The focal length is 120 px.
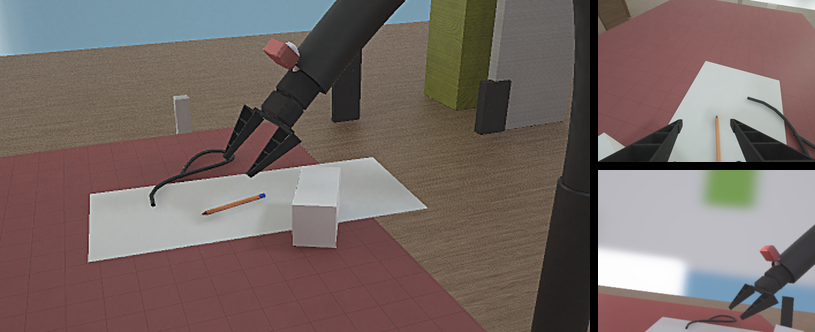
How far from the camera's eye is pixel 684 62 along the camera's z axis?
0.362 m

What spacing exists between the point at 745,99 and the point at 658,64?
0.835 feet

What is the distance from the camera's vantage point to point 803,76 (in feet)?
1.166

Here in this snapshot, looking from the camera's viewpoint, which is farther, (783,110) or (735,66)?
(735,66)

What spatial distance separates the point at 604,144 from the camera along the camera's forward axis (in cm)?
14.3

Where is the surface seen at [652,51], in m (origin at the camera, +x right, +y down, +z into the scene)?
(-0.174, -0.095, 0.389)

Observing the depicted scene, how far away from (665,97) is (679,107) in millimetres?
41

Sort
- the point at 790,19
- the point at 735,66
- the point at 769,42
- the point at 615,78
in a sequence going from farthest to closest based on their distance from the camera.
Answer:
the point at 790,19
the point at 769,42
the point at 735,66
the point at 615,78

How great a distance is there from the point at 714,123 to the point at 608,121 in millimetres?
199

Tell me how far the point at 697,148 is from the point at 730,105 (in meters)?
0.110

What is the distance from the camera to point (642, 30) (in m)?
0.481

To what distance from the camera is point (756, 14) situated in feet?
2.359

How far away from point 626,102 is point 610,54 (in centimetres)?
19.9

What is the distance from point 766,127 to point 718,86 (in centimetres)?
13.4

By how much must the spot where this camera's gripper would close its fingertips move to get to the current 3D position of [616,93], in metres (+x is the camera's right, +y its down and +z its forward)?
(-0.200, -0.026, 0.115)

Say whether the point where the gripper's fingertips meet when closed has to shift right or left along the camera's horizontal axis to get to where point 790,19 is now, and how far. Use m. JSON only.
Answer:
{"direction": "right", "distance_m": 0.483}

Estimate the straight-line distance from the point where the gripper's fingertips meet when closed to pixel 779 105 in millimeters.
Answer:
207

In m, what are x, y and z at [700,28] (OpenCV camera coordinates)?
(-0.024, -0.231, 0.531)

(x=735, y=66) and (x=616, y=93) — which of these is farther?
(x=735, y=66)

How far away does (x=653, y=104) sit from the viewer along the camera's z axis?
258 millimetres

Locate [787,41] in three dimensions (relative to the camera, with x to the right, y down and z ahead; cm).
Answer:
(33.8, -16.6, 50.5)

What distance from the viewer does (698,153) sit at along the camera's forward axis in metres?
0.200

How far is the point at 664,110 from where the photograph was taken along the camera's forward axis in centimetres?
24.9

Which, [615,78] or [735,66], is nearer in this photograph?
[615,78]

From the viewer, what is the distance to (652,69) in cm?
33.3

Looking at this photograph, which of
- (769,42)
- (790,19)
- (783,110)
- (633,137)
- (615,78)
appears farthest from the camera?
(790,19)

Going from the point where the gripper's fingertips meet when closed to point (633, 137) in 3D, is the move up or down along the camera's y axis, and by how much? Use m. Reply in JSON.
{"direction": "down", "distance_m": 0.045}
